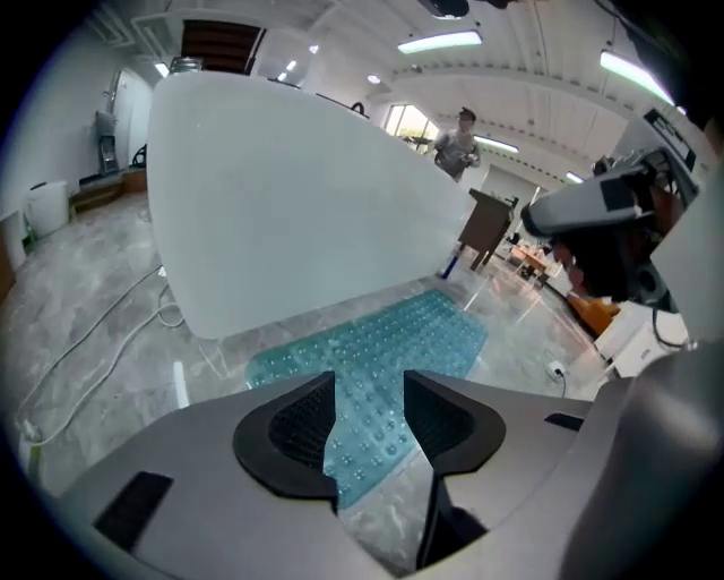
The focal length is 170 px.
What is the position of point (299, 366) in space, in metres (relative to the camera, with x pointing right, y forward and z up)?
(-0.174, 0.394, -0.199)

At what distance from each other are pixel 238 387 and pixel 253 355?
93mm

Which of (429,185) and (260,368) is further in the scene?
(429,185)

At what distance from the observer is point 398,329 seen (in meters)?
0.612

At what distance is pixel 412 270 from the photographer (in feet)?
2.909

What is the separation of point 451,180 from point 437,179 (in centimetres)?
12.7

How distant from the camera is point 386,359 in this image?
0.488m

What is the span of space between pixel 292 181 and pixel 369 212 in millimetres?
231

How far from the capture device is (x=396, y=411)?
0.364 m

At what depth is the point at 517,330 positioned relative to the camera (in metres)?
0.890

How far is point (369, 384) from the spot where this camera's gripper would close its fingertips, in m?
0.357

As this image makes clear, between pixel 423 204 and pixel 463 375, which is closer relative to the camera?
pixel 463 375

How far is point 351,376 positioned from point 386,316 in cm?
28.8

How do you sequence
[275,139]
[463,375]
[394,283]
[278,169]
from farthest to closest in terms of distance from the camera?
[394,283], [463,375], [278,169], [275,139]

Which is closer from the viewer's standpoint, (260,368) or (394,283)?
(260,368)

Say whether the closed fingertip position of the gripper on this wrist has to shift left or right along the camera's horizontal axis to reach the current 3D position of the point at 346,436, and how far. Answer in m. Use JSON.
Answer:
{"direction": "left", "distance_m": 0.052}

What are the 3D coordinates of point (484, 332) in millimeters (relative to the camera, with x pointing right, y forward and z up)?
(596, 759, -228)

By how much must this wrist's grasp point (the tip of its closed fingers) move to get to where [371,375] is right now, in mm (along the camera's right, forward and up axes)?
(2, 322, -184)

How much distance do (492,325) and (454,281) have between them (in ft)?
1.474

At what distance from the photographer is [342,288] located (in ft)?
1.956

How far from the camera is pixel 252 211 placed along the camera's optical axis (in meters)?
0.273

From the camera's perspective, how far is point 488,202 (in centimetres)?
136.5

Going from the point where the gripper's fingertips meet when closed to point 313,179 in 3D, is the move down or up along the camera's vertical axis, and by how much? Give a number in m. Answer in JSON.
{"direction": "up", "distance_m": 0.277}

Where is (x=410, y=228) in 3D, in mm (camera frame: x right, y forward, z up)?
(165, 635, 232)

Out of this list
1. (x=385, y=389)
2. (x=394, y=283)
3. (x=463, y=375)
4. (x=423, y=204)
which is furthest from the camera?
(x=394, y=283)

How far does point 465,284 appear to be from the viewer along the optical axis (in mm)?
1220

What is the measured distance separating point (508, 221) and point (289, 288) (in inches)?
93.40
